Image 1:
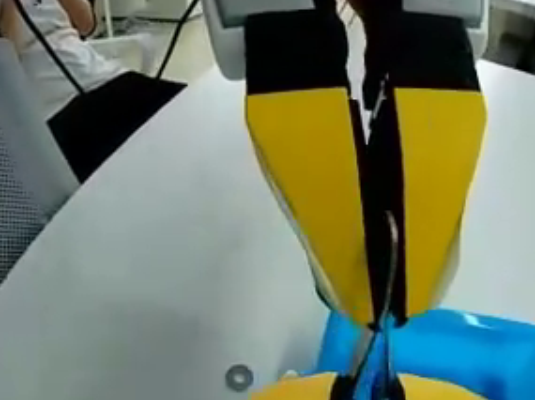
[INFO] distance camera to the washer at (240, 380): 210mm
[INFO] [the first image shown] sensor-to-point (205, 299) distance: 253mm
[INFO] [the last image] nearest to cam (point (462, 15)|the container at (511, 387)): Point (462, 15)
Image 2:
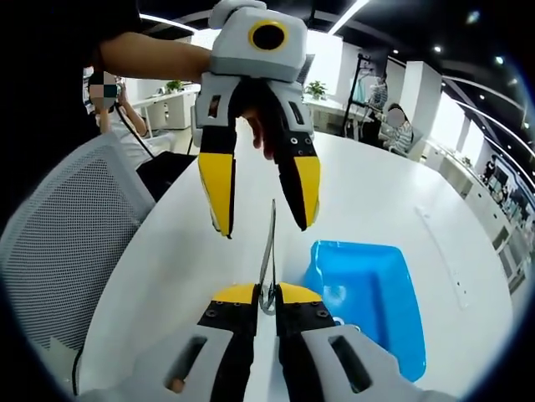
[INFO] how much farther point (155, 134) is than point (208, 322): 2616mm
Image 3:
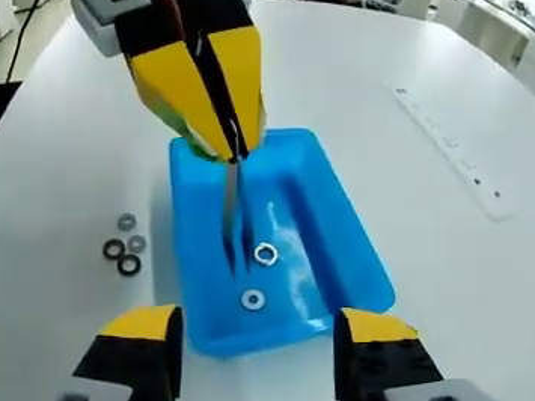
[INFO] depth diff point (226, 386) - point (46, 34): -1922mm
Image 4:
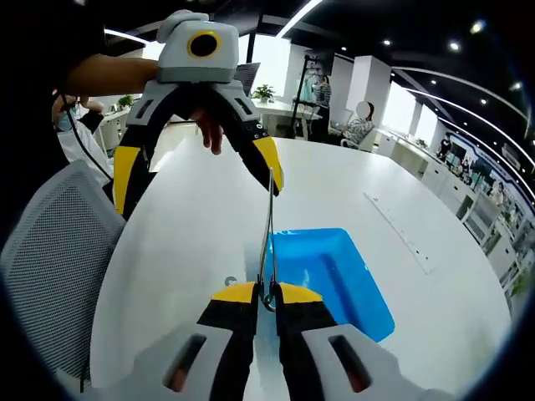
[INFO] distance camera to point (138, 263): 197mm
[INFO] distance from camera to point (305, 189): 427mm
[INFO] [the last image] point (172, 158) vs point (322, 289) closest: Point (322, 289)
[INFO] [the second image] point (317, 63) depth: 2851mm
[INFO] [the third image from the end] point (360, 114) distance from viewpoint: 1702mm
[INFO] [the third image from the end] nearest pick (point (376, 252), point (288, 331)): Point (288, 331)
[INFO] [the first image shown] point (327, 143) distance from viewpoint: 76mm
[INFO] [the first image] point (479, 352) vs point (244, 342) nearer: Point (479, 352)
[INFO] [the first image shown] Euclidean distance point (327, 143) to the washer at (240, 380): 177mm
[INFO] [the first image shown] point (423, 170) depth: 74mm
